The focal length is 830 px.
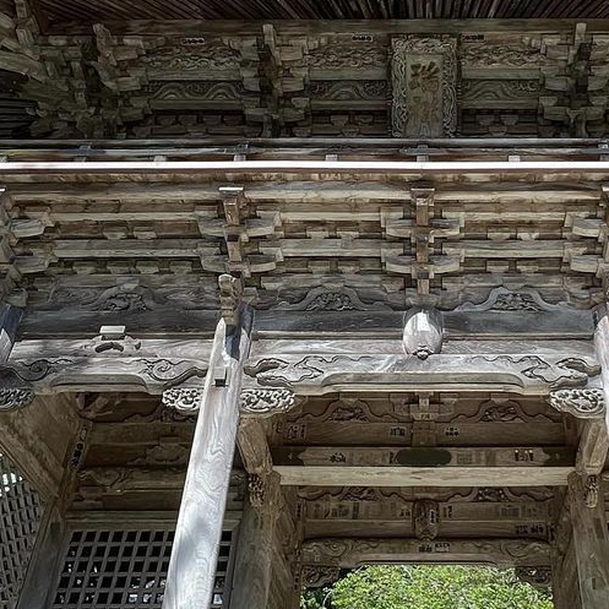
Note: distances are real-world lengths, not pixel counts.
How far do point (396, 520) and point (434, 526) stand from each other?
505mm

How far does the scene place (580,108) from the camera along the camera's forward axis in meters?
8.43

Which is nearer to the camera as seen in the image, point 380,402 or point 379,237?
point 379,237

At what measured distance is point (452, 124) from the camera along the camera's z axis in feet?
27.9

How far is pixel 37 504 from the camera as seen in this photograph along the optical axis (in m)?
9.40

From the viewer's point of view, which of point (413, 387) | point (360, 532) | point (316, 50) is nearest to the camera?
point (413, 387)

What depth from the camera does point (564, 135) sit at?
858 cm

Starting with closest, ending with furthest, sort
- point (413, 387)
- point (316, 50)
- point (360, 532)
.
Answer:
point (413, 387), point (316, 50), point (360, 532)

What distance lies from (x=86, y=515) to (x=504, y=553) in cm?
498

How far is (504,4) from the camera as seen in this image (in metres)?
7.95

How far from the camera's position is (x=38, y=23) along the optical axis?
28.4 feet

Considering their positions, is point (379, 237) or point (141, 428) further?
point (141, 428)

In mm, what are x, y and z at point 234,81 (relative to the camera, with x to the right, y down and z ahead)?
(-752, -2468, 9154)

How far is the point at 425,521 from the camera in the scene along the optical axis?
34.3 ft

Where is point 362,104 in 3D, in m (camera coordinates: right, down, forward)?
(0.64, -2.22, 9.01)

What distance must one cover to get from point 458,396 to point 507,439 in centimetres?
79

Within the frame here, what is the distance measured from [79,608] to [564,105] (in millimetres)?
7411

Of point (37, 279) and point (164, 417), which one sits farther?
point (164, 417)

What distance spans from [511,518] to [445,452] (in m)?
1.70

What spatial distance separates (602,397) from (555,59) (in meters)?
3.75

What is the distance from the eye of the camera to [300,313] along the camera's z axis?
7562 mm

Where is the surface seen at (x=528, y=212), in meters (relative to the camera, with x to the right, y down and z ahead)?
(1.97, -0.80, 7.01)

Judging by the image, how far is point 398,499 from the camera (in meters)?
10.7
